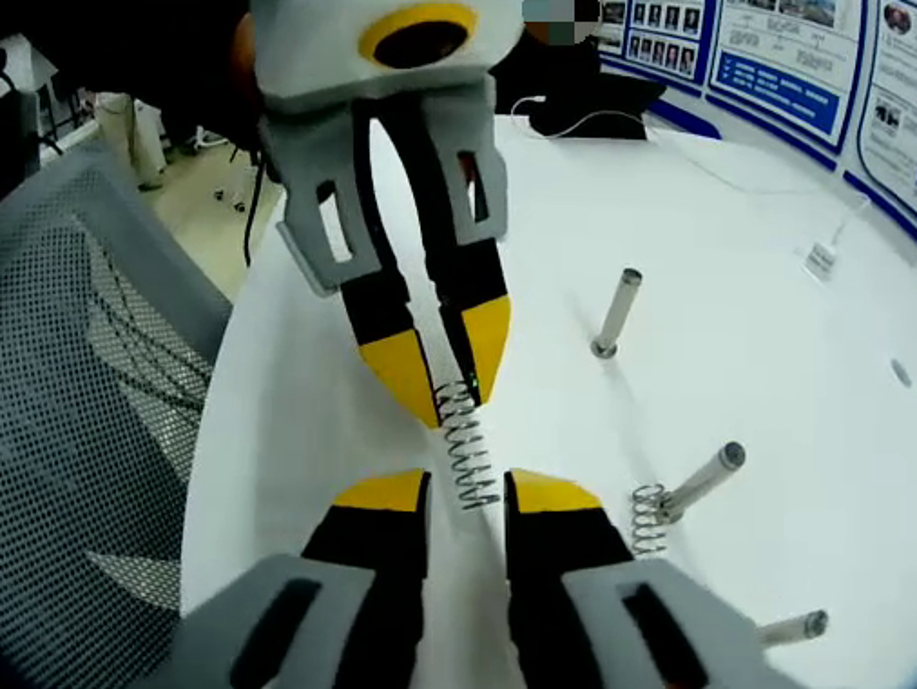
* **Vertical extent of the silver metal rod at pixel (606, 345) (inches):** 2.2
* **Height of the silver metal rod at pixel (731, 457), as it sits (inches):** 2.3
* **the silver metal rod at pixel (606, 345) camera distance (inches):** 8.4
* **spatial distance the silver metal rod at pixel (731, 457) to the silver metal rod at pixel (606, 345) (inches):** 4.5
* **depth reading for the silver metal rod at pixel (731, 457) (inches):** 4.1
